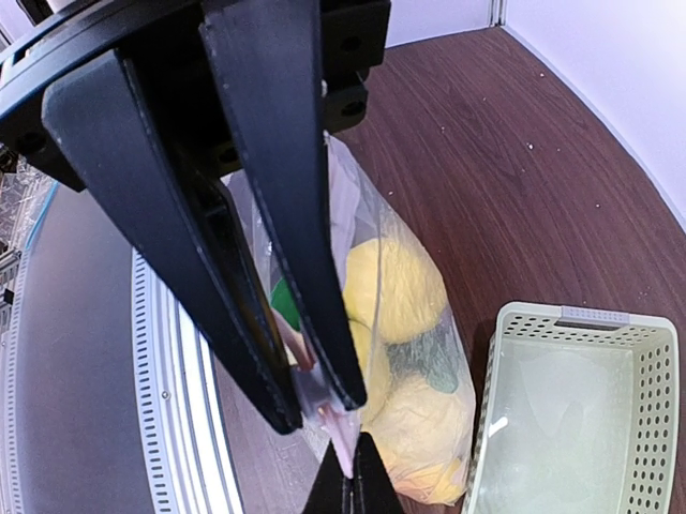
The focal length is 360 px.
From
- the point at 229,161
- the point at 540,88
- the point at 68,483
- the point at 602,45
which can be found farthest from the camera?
the point at 540,88

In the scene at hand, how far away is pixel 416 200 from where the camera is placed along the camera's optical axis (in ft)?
1.583

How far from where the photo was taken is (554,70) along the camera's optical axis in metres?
0.577

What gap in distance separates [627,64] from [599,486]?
60.7cm

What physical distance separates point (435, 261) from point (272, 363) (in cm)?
39.3

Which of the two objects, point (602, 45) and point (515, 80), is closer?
point (602, 45)

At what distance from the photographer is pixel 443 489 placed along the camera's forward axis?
238mm

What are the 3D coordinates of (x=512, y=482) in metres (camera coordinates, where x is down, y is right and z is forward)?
(0.239, 0.172, 0.303)

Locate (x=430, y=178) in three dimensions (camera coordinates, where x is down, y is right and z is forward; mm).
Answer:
(-107, 115, 496)

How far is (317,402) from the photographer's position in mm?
71

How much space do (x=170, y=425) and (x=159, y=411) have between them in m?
0.027

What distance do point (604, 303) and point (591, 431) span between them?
15.7cm

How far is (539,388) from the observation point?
343 millimetres

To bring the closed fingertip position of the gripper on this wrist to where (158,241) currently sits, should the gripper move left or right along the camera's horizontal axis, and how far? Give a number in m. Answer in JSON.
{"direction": "left", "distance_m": 0.032}

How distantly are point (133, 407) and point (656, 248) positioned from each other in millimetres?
759

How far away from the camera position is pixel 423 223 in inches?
18.29

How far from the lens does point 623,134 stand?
0.483 meters

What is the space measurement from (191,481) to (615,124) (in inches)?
33.31

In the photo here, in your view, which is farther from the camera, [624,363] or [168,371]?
[168,371]

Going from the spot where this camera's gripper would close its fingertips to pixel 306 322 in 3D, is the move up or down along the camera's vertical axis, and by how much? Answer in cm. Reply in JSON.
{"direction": "up", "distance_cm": 4.3}

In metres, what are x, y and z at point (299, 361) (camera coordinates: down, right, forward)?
(0.024, -0.011, 0.078)

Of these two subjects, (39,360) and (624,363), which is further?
(39,360)

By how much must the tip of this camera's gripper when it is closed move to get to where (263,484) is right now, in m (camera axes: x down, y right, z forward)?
(0.204, -0.097, 0.253)

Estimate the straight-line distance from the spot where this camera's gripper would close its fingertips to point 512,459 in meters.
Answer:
0.324

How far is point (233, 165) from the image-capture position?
10.5 cm

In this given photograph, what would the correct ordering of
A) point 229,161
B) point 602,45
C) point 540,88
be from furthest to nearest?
point 540,88 > point 602,45 > point 229,161

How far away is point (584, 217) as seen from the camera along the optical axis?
1.403 feet
